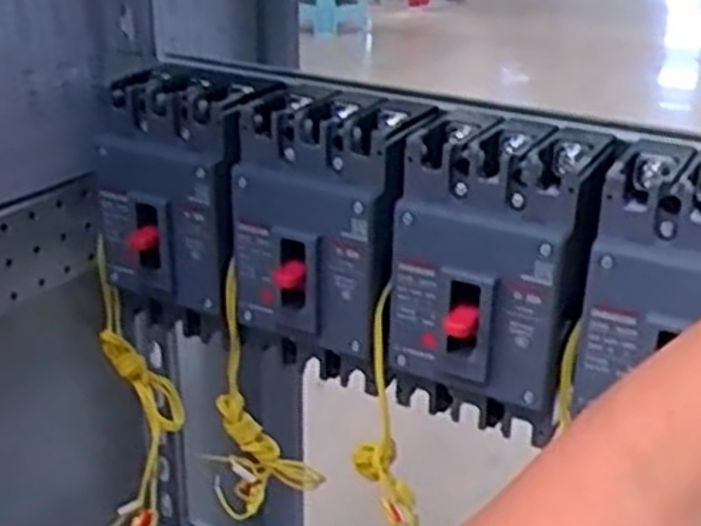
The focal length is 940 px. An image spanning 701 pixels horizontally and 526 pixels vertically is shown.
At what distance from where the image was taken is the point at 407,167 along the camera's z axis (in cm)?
39.6

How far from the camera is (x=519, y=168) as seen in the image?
376 mm

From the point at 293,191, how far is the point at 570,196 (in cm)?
12.7

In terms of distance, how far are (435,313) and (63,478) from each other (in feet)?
1.042

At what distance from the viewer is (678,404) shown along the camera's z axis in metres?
0.230

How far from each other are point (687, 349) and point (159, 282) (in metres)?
0.300

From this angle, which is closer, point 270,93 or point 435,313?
point 435,313

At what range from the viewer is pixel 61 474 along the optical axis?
23.58 inches

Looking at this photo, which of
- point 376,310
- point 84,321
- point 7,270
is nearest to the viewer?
point 376,310

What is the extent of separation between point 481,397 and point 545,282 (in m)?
0.069

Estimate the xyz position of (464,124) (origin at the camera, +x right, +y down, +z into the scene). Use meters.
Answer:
(0.051, -0.062, 0.417)

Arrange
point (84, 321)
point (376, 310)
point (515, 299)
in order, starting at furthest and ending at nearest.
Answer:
point (84, 321)
point (376, 310)
point (515, 299)

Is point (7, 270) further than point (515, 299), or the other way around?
point (7, 270)

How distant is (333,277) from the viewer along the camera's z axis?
16.51 inches

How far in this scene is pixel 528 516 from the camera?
0.753ft

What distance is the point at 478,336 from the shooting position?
0.393 meters

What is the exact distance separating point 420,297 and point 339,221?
4.9cm

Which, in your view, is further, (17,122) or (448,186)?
(17,122)

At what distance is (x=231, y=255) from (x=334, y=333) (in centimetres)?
6.7

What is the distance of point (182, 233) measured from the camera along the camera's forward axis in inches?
18.08

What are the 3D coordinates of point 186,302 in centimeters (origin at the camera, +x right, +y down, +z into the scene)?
(-8.2, 2.0, 47.4)

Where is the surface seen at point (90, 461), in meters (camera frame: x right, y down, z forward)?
(-0.171, 0.130, 0.620)

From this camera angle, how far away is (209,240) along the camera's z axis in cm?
45.6
